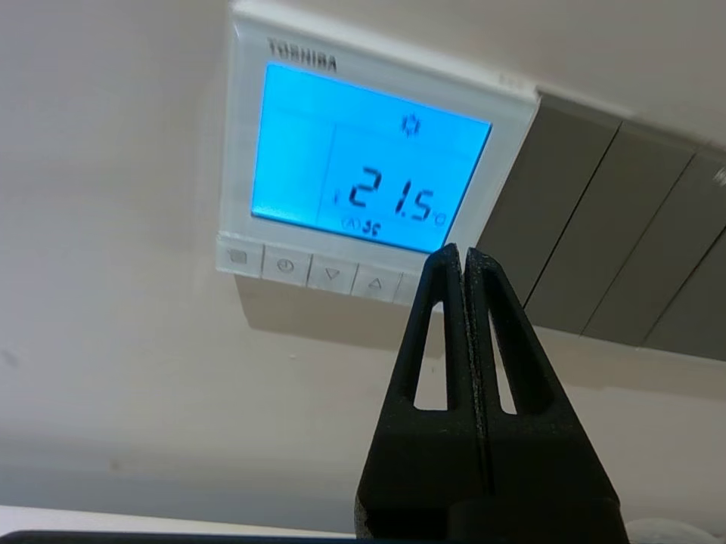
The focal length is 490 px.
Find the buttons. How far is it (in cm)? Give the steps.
Location: (331, 274)
Endpoints: (310, 270), (353, 281)
Size in pixels = sqrt((353 - 310)^2 + (281 - 270)^2) = 44 px
Real size ≈ 1.6 cm
Depth = focal length * real size / size in pixels = 490 * 1.6 / 44 = 17.8 cm
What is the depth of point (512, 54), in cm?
14.7
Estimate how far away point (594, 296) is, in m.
0.19
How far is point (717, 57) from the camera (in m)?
0.15
